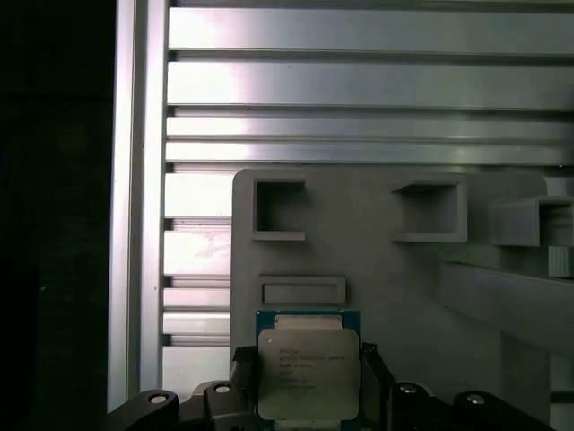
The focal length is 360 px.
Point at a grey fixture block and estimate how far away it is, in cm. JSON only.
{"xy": [531, 215], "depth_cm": 20.6}
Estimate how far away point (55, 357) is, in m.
1.065
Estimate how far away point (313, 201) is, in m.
0.243
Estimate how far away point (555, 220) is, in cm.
21.7
